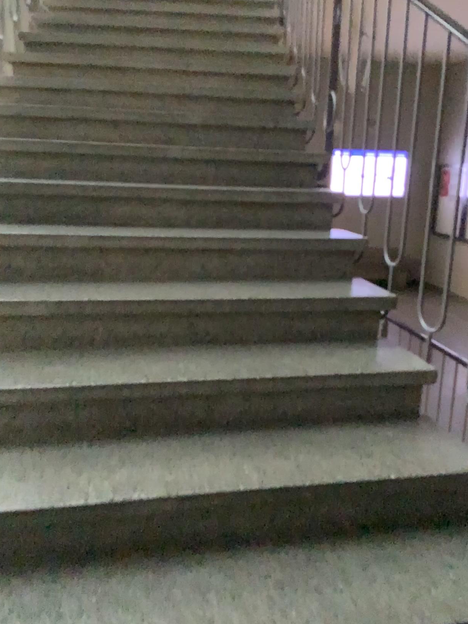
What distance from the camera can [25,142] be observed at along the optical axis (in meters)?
2.61

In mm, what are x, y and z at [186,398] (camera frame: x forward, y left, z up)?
(1628, 127, -232)

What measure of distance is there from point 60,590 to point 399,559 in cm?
75

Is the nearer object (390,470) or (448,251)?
(390,470)

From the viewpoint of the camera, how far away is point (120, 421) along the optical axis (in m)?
1.61

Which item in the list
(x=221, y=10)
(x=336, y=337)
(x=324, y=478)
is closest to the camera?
(x=324, y=478)

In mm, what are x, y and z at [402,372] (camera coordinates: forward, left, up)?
(1750, -491, -176)

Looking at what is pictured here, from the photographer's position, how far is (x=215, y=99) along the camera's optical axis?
122 inches

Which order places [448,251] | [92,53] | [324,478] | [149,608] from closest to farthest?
1. [149,608]
2. [324,478]
3. [448,251]
4. [92,53]

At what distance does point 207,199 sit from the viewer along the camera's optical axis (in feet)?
8.02

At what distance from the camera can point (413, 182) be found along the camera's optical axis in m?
1.84

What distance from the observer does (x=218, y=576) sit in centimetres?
132

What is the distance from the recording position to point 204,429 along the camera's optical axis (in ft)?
5.45

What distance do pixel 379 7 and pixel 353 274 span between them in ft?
3.58

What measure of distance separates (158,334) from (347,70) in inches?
56.5

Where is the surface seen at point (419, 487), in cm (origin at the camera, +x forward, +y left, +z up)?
(148, -46, -43)

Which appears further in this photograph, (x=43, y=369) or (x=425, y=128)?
(x=425, y=128)

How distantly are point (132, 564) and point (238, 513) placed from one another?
261 millimetres

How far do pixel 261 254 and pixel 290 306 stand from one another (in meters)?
0.32

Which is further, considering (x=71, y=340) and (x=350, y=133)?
(x=350, y=133)

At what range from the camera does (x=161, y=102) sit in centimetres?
305

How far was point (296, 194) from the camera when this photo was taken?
99.6 inches

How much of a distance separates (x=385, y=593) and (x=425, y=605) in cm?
8
